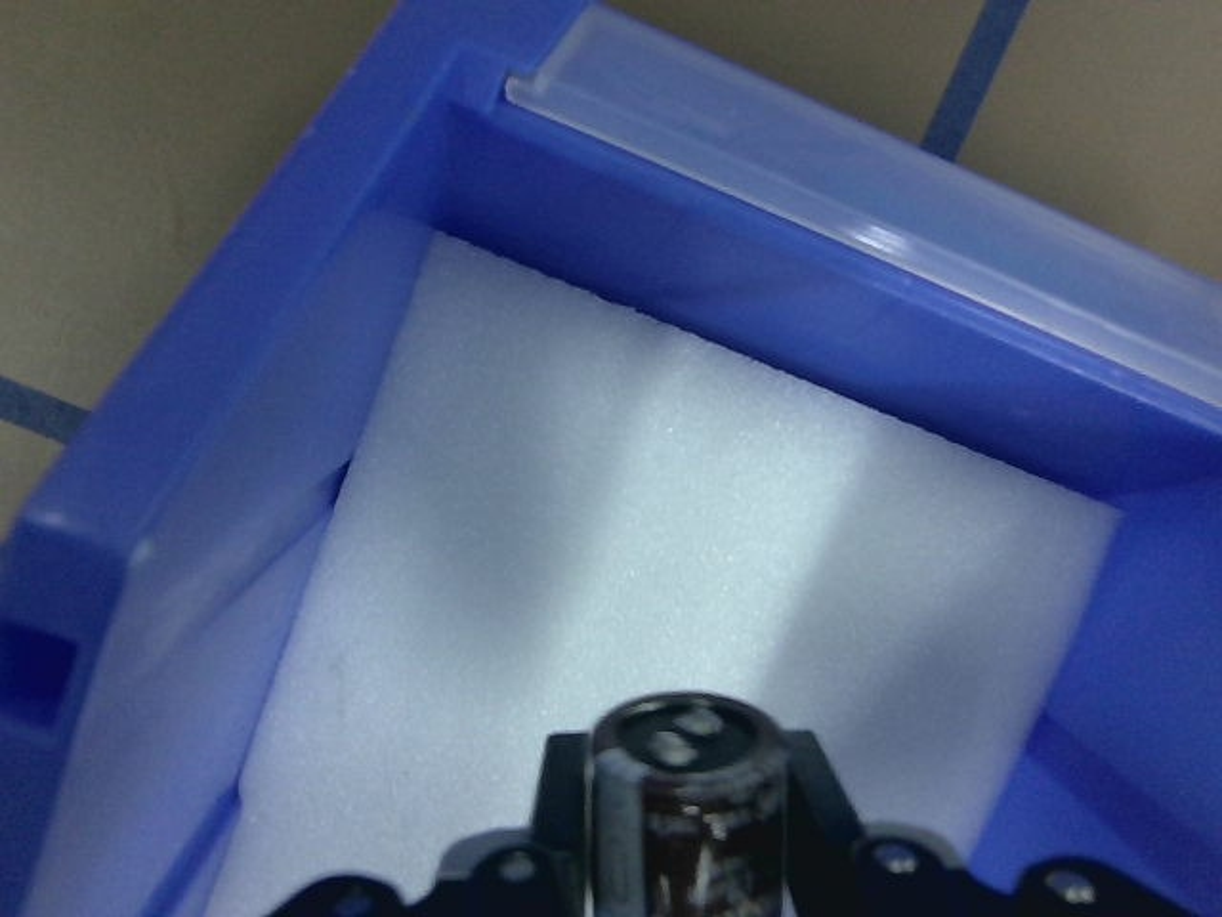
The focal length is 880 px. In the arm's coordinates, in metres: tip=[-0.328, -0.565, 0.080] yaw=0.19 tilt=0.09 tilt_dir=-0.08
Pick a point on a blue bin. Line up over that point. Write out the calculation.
Blue bin: pixel (289, 383)
Going straight down, the gripper lands at: (640, 658)
Gap right in the image: about -0.063 m
Gap up in the image: about 0.074 m
Image right, in the arm's axes = (cos(yaw), sin(yaw)) = (cos(0.19), sin(0.19)) = (0.982, 0.189)
Image up, in the arm's axes = (-sin(yaw), cos(yaw)) = (-0.189, 0.982)
Move = gap right * image right + gap up * image up = -0.063 * (0.982, 0.189) + 0.074 * (-0.189, 0.982) = (-0.076, 0.061) m
Target = tip + move = (-0.328, -0.565) + (-0.076, 0.061) = (-0.404, -0.504) m
Distance to move = sqrt((-0.076)^2 + 0.061^2) = 0.097 m
Lined up to begin with (within 0.02 m)? 0.097 >= 0.02, so no
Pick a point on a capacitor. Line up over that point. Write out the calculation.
Capacitor: pixel (688, 812)
Going straight down, the gripper lands at: (640, 658)
Gap right in the image: about -0.005 m (measured parallel to the ground, though from here the point appears right of the landing spot)
Gap up in the image: about 0.016 m (measured parallel to the ground, though from here the point appears below the landing spot)
Image right, in the arm's axes = (cos(yaw), sin(yaw)) = (cos(0.19), sin(0.19)) = (0.982, 0.189)
Image up, in the arm's axes = (-sin(yaw), cos(yaw)) = (-0.189, 0.982)
Move = gap right * image right + gap up * image up = -0.005 * (0.982, 0.189) + 0.016 * (-0.189, 0.982) = (-0.008, 0.015) m
Target = tip + move = (-0.328, -0.565) + (-0.008, 0.015) = (-0.336, -0.550) m
Distance to move = sqrt((-0.008)^2 + 0.015^2) = 0.017 m
Lined up to begin with (within 0.02 m)? 0.017 < 0.02, so yes
